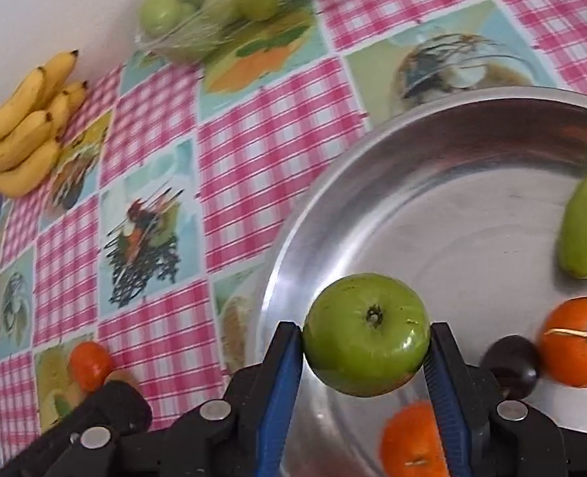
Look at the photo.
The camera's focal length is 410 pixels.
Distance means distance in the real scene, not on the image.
spatial distance the spot at 327,48 to the spot at 97,15:
0.318 metres
the spot at 276,188 distance from lens:
0.256 metres
the spot at 97,15 depth estimate:
0.399 metres
estimated 3D distance, the spot at 460,126 to the spot at 33,384:
0.426 metres
the spot at 108,142 depth:
0.384 metres
the spot at 33,384 distance from lens:
0.332 metres
the spot at 460,126 distance to camera:
0.184 metres
